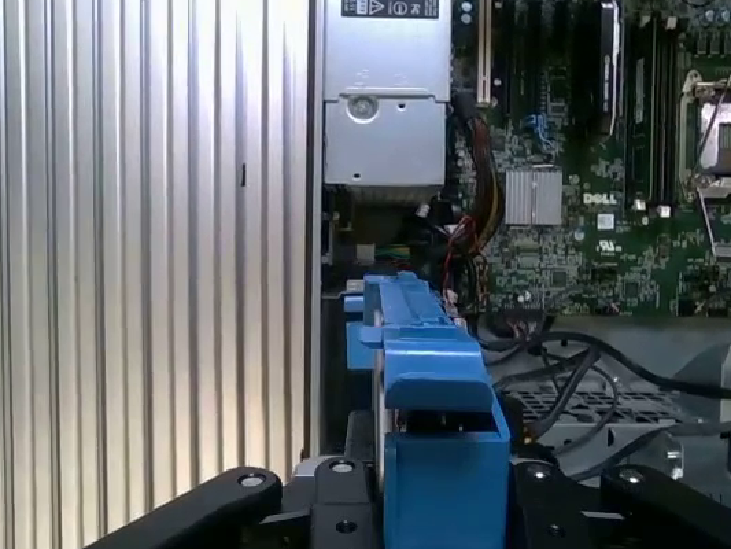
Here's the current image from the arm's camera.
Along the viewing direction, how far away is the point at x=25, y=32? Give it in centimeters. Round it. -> 44
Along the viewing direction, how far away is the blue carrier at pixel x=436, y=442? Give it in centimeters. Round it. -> 10
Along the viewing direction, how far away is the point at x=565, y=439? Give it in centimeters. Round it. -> 35
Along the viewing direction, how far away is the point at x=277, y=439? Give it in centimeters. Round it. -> 46
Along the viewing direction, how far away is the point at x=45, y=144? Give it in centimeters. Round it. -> 44
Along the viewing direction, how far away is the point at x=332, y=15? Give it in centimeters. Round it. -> 28
